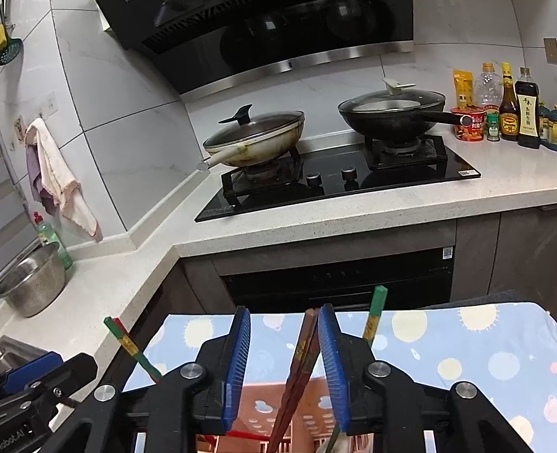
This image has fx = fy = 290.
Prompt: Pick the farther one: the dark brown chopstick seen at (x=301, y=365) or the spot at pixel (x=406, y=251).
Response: the spot at pixel (x=406, y=251)

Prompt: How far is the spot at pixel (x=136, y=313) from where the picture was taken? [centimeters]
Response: about 53.4 centimeters

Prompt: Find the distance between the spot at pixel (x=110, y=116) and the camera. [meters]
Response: about 0.699 meters

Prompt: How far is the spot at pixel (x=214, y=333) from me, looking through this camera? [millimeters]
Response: about 457 millimeters

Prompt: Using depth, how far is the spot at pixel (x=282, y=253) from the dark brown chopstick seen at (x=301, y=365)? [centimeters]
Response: about 49.1 centimeters

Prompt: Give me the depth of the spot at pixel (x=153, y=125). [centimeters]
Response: about 89.8 centimeters

